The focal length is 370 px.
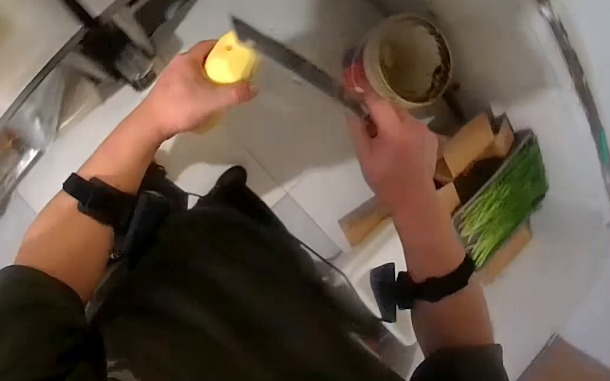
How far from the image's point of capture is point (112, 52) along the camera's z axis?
87.6 cm

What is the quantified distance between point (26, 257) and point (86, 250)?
2.49 inches

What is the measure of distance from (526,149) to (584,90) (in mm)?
379

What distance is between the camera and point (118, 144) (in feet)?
1.032

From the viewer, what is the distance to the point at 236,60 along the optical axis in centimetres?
35.3

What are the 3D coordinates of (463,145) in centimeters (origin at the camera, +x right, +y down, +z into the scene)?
(53.7, -13.6, 114.1)

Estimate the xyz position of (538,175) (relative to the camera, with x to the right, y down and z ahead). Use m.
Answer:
(0.931, -0.023, 1.228)

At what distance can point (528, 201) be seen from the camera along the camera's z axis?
1.253 metres

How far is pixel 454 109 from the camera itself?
1506 mm

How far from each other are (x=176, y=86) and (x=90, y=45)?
2.271 feet

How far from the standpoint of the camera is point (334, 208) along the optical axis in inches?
55.40

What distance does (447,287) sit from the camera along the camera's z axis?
0.376 metres

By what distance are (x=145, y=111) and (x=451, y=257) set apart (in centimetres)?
35.9

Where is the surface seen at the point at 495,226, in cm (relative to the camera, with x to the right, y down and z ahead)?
(73.0, 15.4, 125.1)

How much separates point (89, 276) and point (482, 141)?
4.021 ft

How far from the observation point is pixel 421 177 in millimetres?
361

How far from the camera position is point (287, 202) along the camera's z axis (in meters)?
1.406
